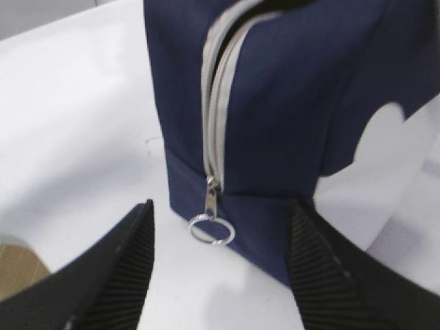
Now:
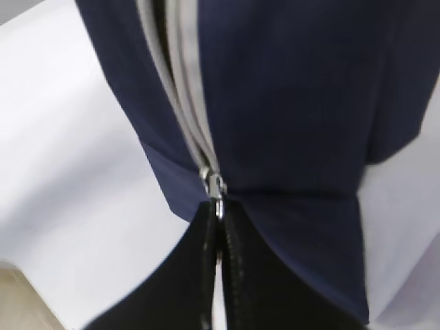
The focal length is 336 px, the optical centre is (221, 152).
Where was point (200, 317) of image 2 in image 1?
on the gripper
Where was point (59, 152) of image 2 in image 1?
[68, 157]
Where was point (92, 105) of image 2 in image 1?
[101, 121]
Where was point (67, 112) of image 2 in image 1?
[77, 124]
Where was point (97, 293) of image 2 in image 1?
hidden
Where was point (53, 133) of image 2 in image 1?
[64, 140]
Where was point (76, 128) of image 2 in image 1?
[85, 139]
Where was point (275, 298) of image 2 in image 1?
on the gripper
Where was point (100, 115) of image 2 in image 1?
[108, 130]
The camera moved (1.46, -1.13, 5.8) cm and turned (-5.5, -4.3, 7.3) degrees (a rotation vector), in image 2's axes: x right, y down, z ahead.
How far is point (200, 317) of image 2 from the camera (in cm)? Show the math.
Match in image 1: it moves with the camera, so can't triangulate
Estimated depth ≈ 5.9 cm
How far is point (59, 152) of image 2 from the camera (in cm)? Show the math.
Match in image 1: (68, 157)
Lens distortion: small
Without the rotation = (68, 157) rotated by (5.5, 4.3, -7.3) degrees = (97, 142)
Shift in x = 97 - 59 = 38 px
Pixels from centre = 97 - 221 = -124 px
Depth = (focal length * move right - pixels from centre * move ahead) / shift = (336 * 1.46 - (-124) * 5.8) / 38 = (490.56 - (-719.2)) / 38 = 1209.76 / 38 = 31.8 cm
